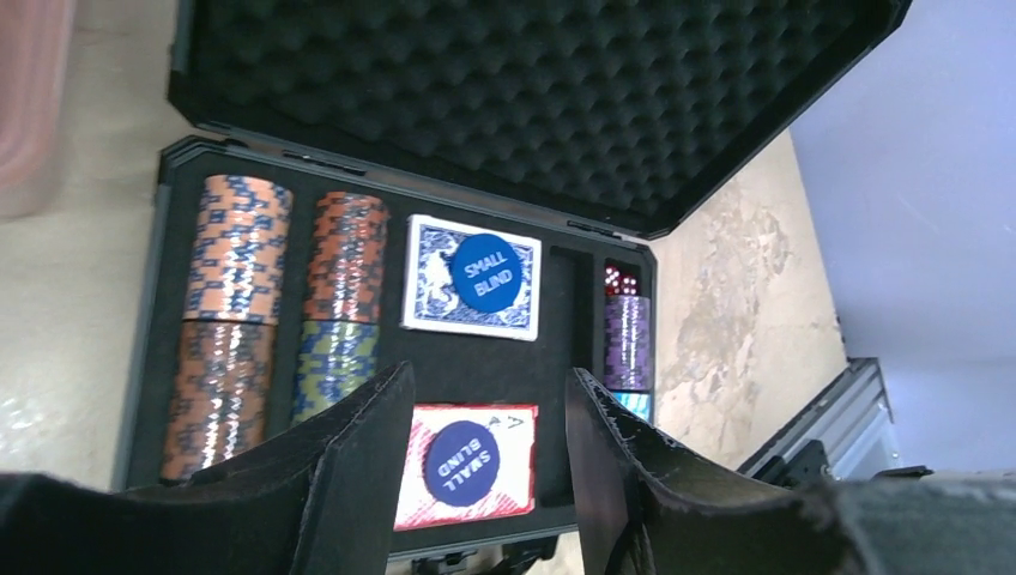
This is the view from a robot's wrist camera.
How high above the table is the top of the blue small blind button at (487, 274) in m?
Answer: 0.063 meters
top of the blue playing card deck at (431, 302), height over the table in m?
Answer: 0.060 meters
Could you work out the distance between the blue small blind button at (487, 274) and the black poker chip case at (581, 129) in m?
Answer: 0.103 meters
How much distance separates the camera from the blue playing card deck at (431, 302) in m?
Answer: 0.294 meters
